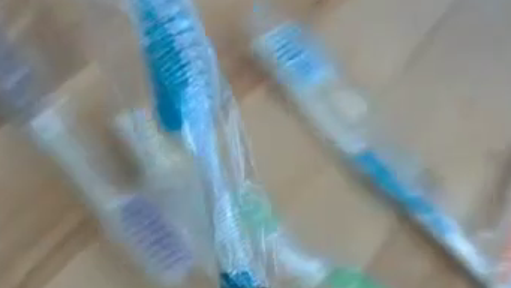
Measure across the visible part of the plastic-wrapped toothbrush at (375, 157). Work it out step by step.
Physical span ≈ 16.6 cm
Endpoints: (256, 10), (472, 277)
Span in the image = √((472 - 256)² + (277 - 10)²) = 343 px
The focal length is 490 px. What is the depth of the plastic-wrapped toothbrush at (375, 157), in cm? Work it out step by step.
Depth = focal length · physical span / span in the image = 490 · 16.6 / 343 = 23.7 cm
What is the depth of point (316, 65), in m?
0.217
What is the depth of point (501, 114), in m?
0.292
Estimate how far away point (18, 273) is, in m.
0.136
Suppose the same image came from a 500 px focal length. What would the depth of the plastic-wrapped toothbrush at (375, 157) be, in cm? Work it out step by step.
Depth = focal length · physical span / span in the image = 500 · 16.6 / 343 = 24.2 cm
